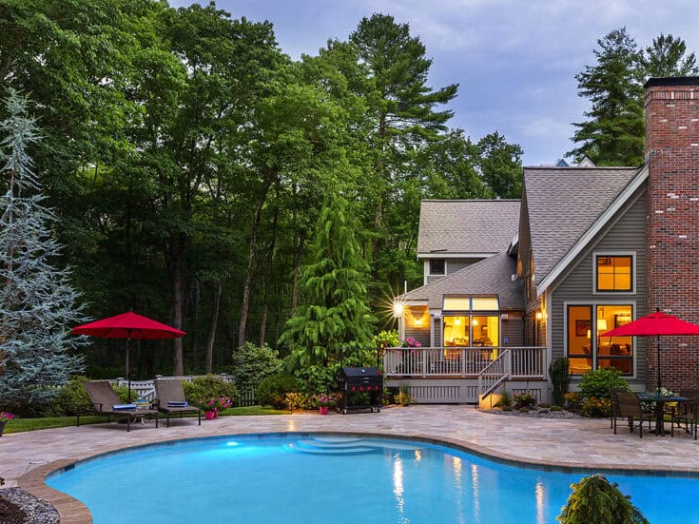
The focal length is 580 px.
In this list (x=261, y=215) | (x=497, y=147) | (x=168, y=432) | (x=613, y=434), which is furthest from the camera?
(x=497, y=147)

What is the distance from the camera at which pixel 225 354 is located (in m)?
33.2

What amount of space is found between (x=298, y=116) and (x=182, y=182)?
256 inches

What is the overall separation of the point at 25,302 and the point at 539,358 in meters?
14.6

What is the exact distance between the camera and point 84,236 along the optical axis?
81.5 ft

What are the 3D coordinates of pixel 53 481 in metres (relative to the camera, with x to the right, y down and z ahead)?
(-4.33, 3.34, 8.93)

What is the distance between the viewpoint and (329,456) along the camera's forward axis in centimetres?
1113

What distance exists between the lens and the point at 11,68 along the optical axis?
65.5 ft

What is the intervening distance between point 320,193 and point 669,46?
24.1 meters

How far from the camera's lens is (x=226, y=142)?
1044 inches

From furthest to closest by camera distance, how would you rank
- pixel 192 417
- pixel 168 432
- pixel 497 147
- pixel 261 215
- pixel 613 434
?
pixel 497 147 > pixel 261 215 > pixel 192 417 > pixel 168 432 > pixel 613 434

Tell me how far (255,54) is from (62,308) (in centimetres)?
1381

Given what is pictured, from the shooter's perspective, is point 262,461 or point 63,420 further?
point 63,420

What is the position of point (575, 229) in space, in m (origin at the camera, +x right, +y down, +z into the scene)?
(7.19, -0.97, 17.47)

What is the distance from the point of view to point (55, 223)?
2317cm

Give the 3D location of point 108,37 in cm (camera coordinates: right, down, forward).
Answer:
(-694, -652, 1933)

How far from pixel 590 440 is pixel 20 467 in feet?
31.8

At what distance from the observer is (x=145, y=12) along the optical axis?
23.3 m

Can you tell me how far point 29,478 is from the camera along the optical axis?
838cm

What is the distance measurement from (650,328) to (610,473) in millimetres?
4773

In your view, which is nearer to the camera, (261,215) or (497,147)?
(261,215)

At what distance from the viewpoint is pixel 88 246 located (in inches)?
1021

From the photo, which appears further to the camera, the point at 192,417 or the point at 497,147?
the point at 497,147
